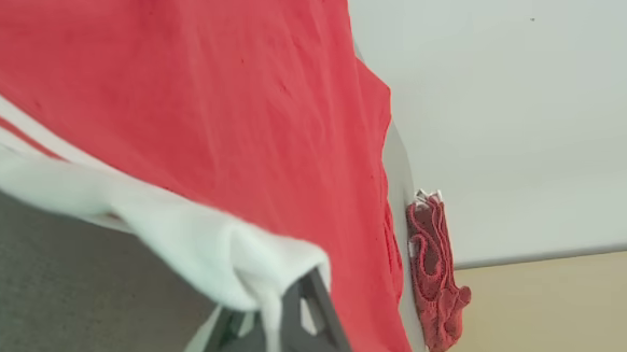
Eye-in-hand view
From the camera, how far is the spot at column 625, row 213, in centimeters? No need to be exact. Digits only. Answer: 126
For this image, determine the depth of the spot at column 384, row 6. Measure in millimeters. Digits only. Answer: 773
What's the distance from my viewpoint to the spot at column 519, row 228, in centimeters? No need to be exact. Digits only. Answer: 131
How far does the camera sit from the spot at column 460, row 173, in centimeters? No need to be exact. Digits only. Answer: 112
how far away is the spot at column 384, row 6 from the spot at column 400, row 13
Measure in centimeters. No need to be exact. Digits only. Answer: 3
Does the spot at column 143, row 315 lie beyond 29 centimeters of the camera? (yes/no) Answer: no
